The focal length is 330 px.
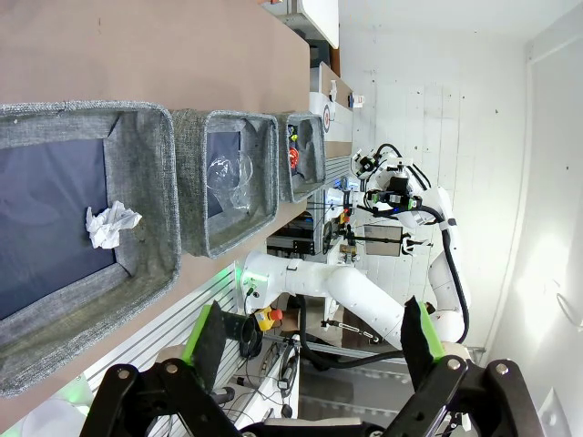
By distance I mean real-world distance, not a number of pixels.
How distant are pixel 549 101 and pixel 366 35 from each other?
2043 mm

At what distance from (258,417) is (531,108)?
358.7cm

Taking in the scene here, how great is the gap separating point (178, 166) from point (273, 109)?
45.7 centimetres

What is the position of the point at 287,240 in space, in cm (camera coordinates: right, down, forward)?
(-3.8, 11.8, 220.8)

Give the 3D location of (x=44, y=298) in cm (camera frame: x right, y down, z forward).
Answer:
(-27.0, 8.1, 28.0)

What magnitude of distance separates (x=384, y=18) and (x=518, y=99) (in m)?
1.653

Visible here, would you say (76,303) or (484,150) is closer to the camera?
(76,303)

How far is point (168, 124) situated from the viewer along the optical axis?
34.8 cm

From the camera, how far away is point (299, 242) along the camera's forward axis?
7.146 ft

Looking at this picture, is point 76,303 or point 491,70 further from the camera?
point 491,70

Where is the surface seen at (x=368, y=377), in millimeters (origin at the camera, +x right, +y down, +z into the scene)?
(844, 1728, 3372)

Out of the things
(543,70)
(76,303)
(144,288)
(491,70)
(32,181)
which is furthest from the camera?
(491,70)

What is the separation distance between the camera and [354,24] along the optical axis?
3175 mm

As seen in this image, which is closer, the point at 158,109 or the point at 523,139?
the point at 158,109

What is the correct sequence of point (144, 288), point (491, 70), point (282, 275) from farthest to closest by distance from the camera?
point (491, 70)
point (282, 275)
point (144, 288)

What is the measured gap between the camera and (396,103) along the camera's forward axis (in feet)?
10.714

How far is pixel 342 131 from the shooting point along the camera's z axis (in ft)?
8.471

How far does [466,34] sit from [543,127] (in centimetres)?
126.2

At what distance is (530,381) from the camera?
7.084 feet

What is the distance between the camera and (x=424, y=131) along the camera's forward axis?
3226 mm

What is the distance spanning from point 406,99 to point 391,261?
71.77 inches

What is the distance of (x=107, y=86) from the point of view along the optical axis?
34.0cm

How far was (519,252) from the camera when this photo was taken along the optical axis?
115.55 inches
